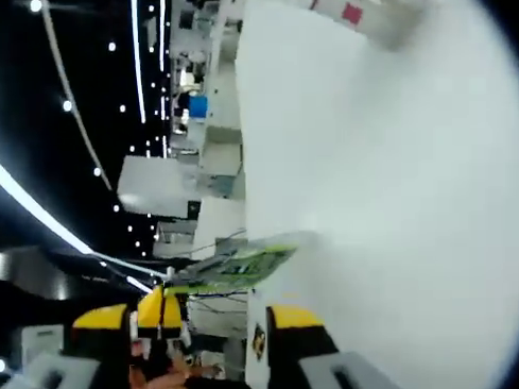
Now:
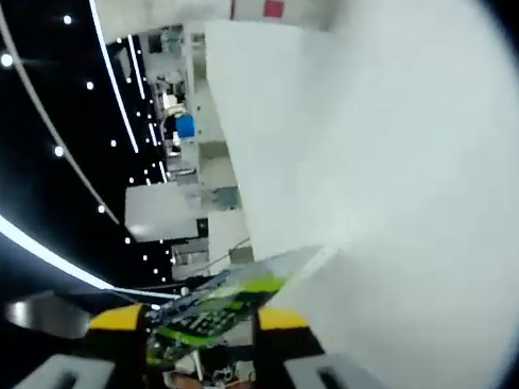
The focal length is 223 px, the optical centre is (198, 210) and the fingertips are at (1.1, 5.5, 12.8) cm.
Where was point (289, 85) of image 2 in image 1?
[333, 88]
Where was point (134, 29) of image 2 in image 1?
out of view
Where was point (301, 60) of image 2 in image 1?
[354, 69]
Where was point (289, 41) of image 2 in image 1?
[344, 48]
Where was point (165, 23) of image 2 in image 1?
out of view
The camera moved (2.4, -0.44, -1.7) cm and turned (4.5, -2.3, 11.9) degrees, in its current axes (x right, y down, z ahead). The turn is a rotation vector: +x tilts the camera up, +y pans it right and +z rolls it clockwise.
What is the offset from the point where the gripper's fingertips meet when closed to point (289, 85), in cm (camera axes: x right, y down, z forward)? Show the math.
Match in image 1: (333, 88)
Lens distortion: too large to triangulate
Estimated depth ≈ 20.5 cm
Right of the camera ≈ 10.1 cm
Down from the camera ≈ -13.8 cm
Offset = (right, down, depth) − fingertips = (10.1, -13.8, 20.5) − (1.1, 5.5, 12.8) = (9.0, -19.3, 7.7) cm
Between the fingers? no
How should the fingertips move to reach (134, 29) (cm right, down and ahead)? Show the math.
Match in image 1: out of view, so can't triangulate
Estimated depth ≈ 13.5 cm
Right of the camera ≈ -5.4 cm
Down from the camera ≈ -15.2 cm
Offset = (right, down, depth) − fingertips = (-5.4, -15.2, 13.5) − (1.1, 5.5, 12.8) = (-6.5, -20.7, 0.7) cm
Between the fingers? no
